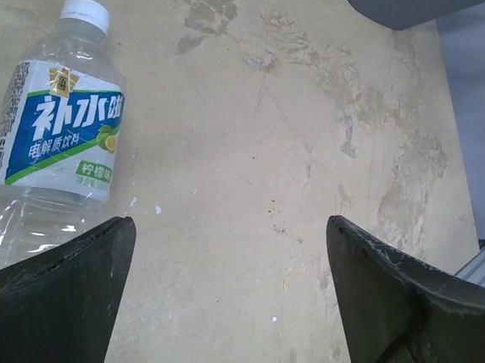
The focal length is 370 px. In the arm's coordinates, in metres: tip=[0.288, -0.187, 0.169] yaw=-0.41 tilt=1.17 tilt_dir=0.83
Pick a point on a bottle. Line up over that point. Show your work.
Bottle: pixel (41, 194)
Going straight down, the gripper lands at: (105, 230)
Error right in the image ≈ -0.055 m
Error up in the image ≈ 0.016 m
Image right, in the arm's axes = (cos(yaw), sin(yaw)) = (cos(-0.41), sin(-0.41)) = (0.917, -0.399)
Image up, in the arm's axes = (-sin(yaw), cos(yaw)) = (0.399, 0.917)
Move = error right × image right + error up × image up = -0.055 × (0.917, -0.399) + 0.016 × (0.399, 0.917) = (-0.044, 0.037) m
Target = tip + move = (0.288, -0.187) + (-0.044, 0.037) = (0.244, -0.150) m
Distance to move = √((-0.044)² + 0.037²) = 0.057 m
Lined up before moving (within 0.02 m)? 0.057 ≥ 0.02, so no
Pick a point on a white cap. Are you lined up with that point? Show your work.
White cap: pixel (81, 8)
Going straight down, the gripper lands at: (105, 230)
Error right in the image ≈ -0.044 m
Error up in the image ≈ 0.140 m
Image right, in the arm's axes = (cos(yaw), sin(yaw)) = (cos(-0.41), sin(-0.41)) = (0.917, -0.399)
Image up, in the arm's axes = (-sin(yaw), cos(yaw)) = (0.399, 0.917)
Move = error right × image right + error up × image up = -0.044 × (0.917, -0.399) + 0.140 × (0.399, 0.917) = (0.016, 0.146) m
Target = tip + move = (0.288, -0.187) + (0.016, 0.146) = (0.304, -0.041) m
Distance to move = √(0.016² + 0.146²) = 0.147 m
Lined up (within 0.02 m)? 0.147 ≥ 0.02, so no
